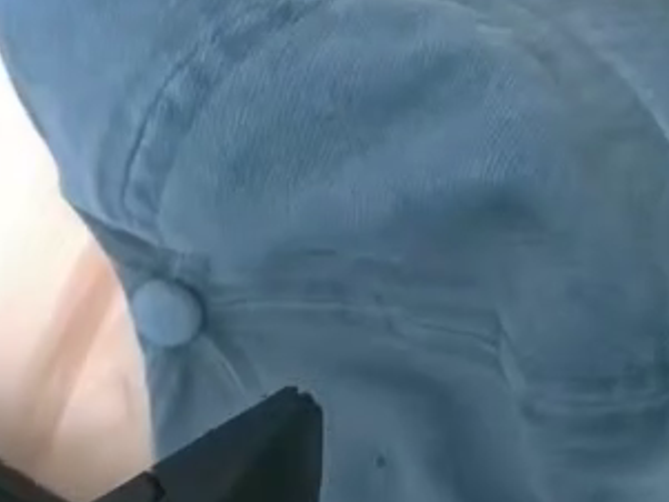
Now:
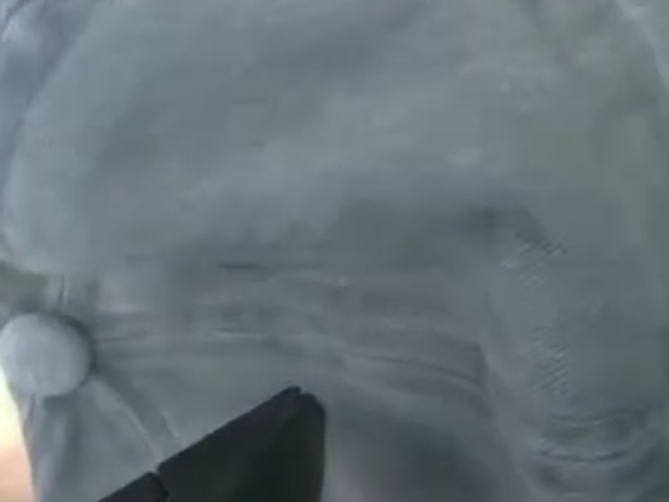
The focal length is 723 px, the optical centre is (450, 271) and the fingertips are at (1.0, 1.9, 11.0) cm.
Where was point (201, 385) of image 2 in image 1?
[285, 345]
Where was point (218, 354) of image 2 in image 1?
[300, 320]
